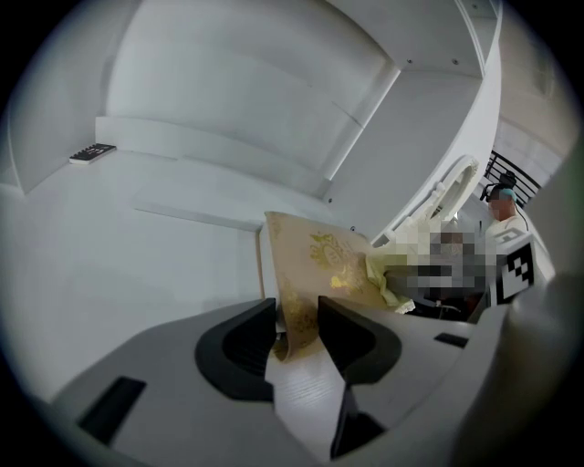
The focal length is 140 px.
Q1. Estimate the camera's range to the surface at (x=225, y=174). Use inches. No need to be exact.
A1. The camera is 11 in from the surface at (x=225, y=174).

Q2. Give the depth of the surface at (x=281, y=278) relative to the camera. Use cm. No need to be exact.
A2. The surface at (x=281, y=278) sits about 12 cm away.

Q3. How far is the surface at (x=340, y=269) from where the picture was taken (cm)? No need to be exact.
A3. Looks like 16 cm.

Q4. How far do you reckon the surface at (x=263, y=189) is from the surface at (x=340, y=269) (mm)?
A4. 236 mm or so.

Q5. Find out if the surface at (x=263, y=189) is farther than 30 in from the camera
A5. no

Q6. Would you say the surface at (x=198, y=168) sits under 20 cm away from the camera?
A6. no

